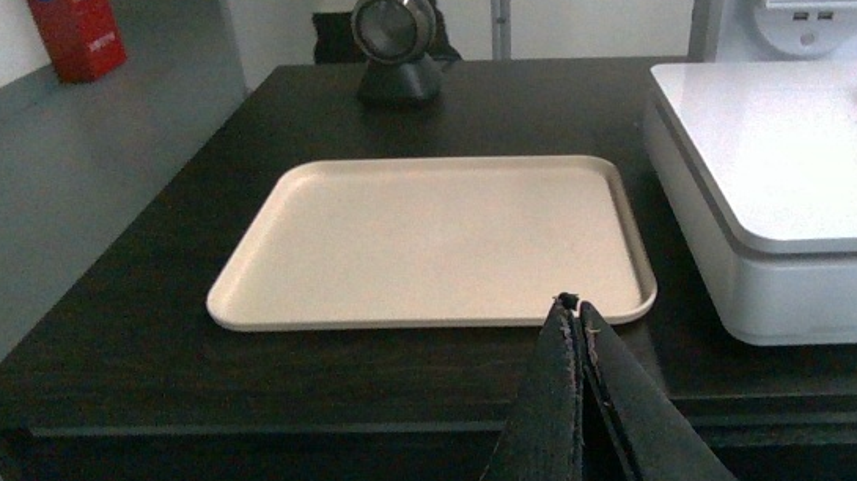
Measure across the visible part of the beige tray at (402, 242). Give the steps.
Physical span ≈ 30.2 cm
Endpoints: (238, 246), (639, 238)
Span in pixels = sqrt((639 - 238)^2 + (246 - 238)^2) = 401 px
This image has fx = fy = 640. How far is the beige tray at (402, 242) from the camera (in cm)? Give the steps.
Depth = focal length * physical span / span in pixels = 640 * 30.2 / 401 = 48.2 cm
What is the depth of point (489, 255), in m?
0.475
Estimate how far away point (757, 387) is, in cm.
35.8
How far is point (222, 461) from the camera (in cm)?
36.8
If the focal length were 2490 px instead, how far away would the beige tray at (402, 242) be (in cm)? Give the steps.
Depth = focal length * physical span / span in pixels = 2490 * 30.2 / 401 = 187.5 cm
